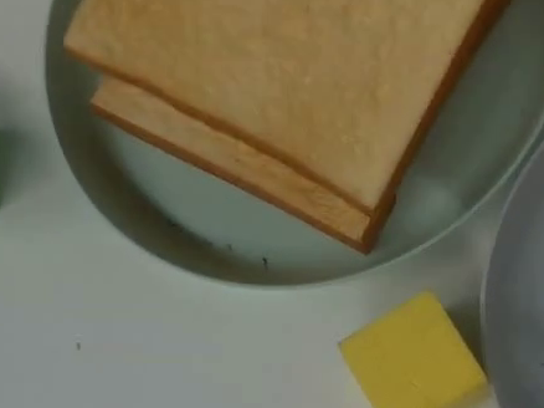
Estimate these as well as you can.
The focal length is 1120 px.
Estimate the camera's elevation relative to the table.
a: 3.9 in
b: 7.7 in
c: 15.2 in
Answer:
c
